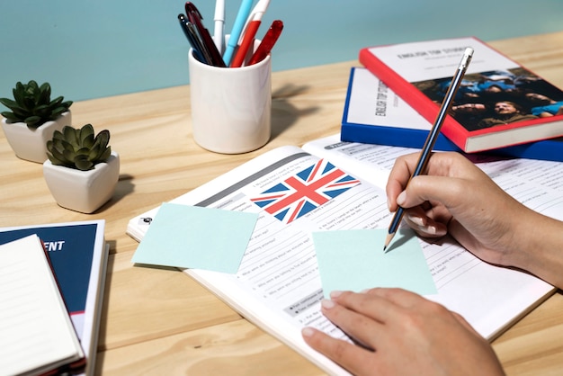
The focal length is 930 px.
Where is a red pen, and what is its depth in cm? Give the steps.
Location: (267, 42)
Edges: (249, 65), (281, 21)
Size in the image = sqrt((281 - 249)**2 + (65 - 21)**2) = 54 px
Physical size ~ 4.6 cm
Distance from the camera = focal length * physical size / size in the image = 930 * 4.6 / 54 = 79.2 cm
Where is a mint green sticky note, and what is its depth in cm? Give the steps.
Location: (196, 238)
Edges: (139, 243), (251, 235)
Size in the image = sqrt((251 - 139)**2 + (243 - 235)**2) = 112 px
Physical size ~ 8.4 cm
Distance from the camera = focal length * physical size / size in the image = 930 * 8.4 / 112 = 69.8 cm
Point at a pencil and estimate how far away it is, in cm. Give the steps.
Location: (432, 138)
Edges: (383, 251), (469, 48)
Size in the image = sqrt((469 - 383)**2 + (251 - 48)**2) = 220 px
Physical size ~ 16.5 cm
Distance from the camera = focal length * physical size / size in the image = 930 * 16.5 / 220 = 69.8 cm
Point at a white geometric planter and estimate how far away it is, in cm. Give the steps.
Location: (83, 184)
Edges: (49, 188), (118, 179)
Size in the image = sqrt((118 - 49)**2 + (188 - 179)**2) = 70 px
Physical size ~ 5.5 cm
Distance from the camera = focal length * physical size / size in the image = 930 * 5.5 / 70 = 73.1 cm
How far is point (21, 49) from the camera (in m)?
0.87
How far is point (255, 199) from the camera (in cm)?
74.7
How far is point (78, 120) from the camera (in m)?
0.88
